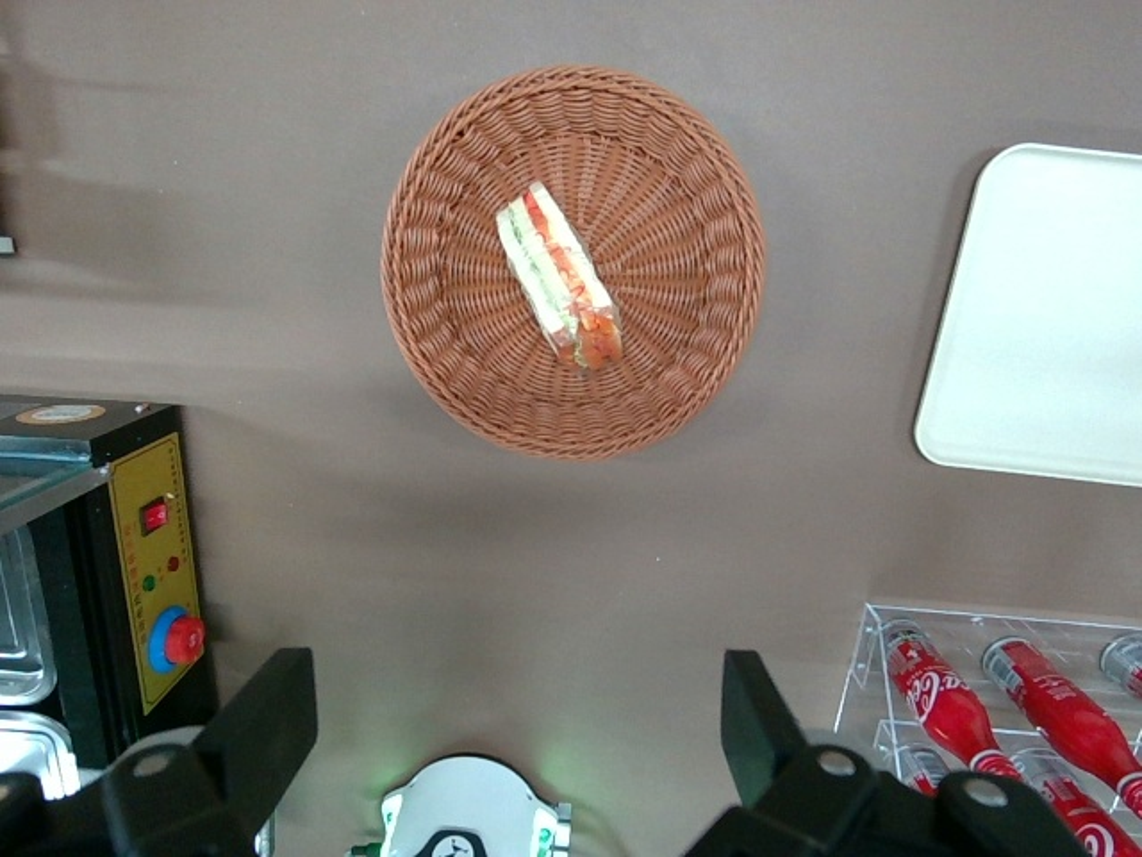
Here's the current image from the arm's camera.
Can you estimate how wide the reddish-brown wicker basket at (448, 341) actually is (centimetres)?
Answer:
About 29.0 cm.
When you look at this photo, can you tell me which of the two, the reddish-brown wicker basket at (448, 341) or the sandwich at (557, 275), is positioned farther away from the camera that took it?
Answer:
The reddish-brown wicker basket.
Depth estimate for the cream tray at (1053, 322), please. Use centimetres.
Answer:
About 57.7 cm.
